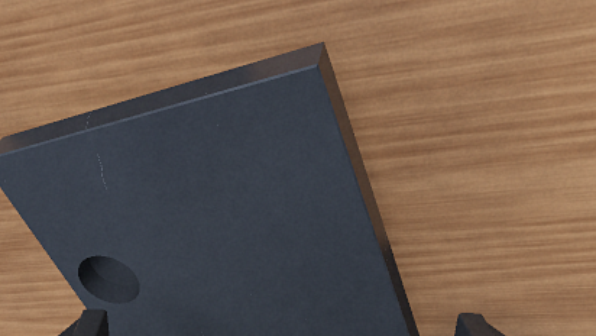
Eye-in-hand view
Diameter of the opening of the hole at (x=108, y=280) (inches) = 0.8
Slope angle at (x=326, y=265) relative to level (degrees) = 0
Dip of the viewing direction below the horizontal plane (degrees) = 56
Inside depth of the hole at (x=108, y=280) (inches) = 0.3
